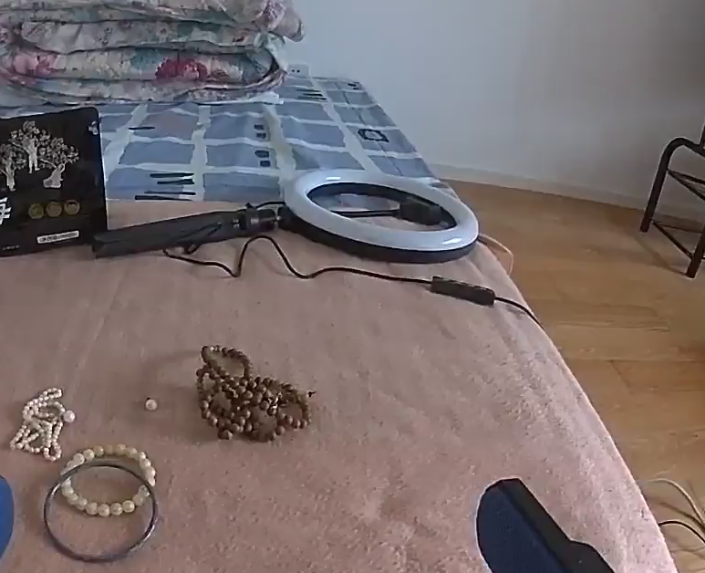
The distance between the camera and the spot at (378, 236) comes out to 0.620 m.
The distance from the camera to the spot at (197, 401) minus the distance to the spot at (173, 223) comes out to -0.181 m.
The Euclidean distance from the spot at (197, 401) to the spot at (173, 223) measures 0.249 m.
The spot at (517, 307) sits 0.604 m from the camera.
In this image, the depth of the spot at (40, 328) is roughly 0.433 m.
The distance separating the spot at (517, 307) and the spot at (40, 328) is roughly 0.485 m.
